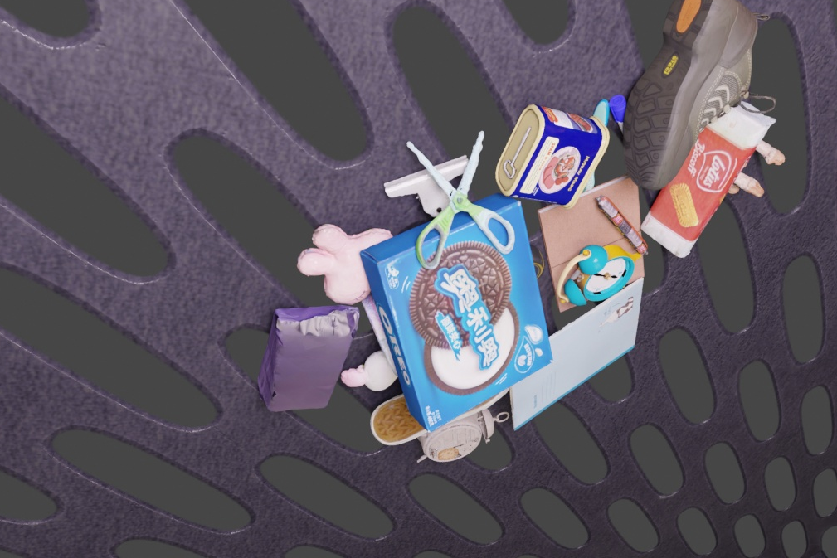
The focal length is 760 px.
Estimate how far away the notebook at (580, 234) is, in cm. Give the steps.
Edges: (611, 180), (632, 282)
Actual span ≈ 14.7 cm
Span in pixels = sqrt((632 - 611)^2 + (282 - 180)^2) = 104 px
Distance from the camera = focal length * actual span / span in pixels = 760 * 14.7 / 104 = 107.4 cm
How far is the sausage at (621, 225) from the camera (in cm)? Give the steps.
Edges: (598, 196), (647, 252)
Actual span ≈ 10.1 cm
Span in pixels = sqrt((647 - 598)^2 + (252 - 196)^2) = 74 px
Distance from the camera = focal length * actual span / span in pixels = 760 * 10.1 / 74 = 103.7 cm
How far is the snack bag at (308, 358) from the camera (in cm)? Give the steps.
Edges: (309, 306), (309, 409)
Actual span ≈ 12.7 cm
Span in pixels = 409 - 306 = 103 px
Distance from the camera = focal length * actual span / span in pixels = 760 * 12.7 / 103 = 93.7 cm
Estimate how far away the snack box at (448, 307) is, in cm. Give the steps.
Edges: (416, 226), (474, 408)
Actual span ≈ 23.2 cm
Span in pixels = sqrt((474 - 416)^2 + (408 - 226)^2) = 191 px
Distance from the camera = focal length * actual span / span in pixels = 760 * 23.2 / 191 = 92.3 cm
